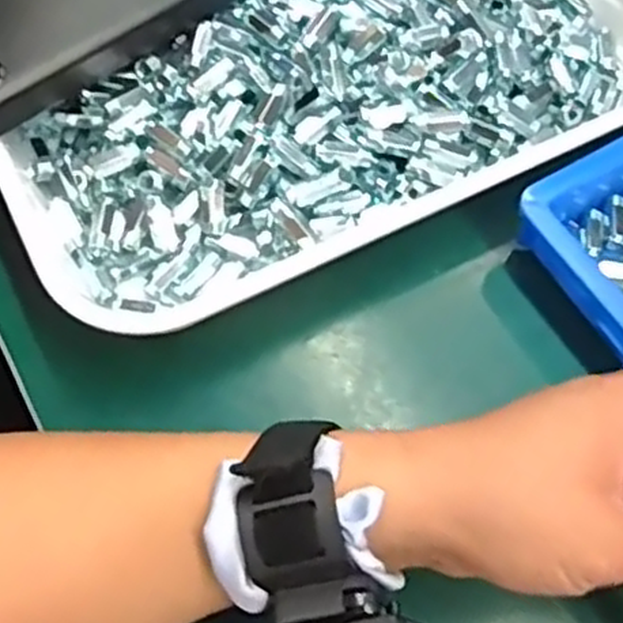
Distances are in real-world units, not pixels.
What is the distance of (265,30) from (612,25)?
0.645 ft

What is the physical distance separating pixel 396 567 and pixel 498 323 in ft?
0.505

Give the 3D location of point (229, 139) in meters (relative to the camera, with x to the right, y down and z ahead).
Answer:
(-0.039, -0.085, 0.418)

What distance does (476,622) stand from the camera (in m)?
0.371

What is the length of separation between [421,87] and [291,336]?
142mm

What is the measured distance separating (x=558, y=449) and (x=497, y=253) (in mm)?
170

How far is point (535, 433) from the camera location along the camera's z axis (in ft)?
0.954

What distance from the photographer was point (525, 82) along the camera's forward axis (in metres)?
0.435

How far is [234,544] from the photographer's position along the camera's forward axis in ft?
0.980

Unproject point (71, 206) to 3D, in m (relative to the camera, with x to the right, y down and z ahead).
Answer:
(-0.115, -0.052, 0.418)

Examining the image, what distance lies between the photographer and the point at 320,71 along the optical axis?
42.5 centimetres

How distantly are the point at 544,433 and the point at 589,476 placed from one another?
20 mm

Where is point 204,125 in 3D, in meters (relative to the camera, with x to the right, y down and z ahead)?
(-0.050, -0.090, 0.411)

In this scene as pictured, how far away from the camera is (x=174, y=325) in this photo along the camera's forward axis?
1.353 ft

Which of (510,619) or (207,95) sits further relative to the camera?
(207,95)

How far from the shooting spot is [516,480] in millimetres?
283

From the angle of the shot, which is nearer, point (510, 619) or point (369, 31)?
point (510, 619)

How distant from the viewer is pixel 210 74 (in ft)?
1.402

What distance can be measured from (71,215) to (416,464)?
0.218 metres

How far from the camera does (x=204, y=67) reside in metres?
0.428
